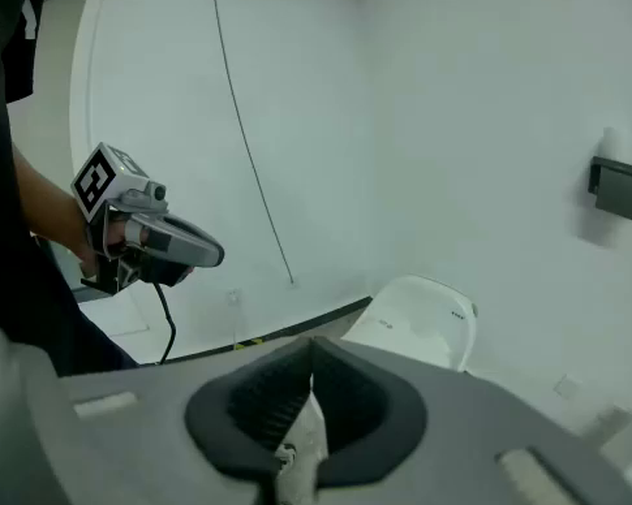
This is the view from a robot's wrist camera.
| the toilet seen at [416, 316] range from camera | 70.3 centimeters |
| depth order point [301, 289] vs point [283, 67] - farther | point [301, 289] |
| point [327, 61] camera depth | 82.7 centimeters |
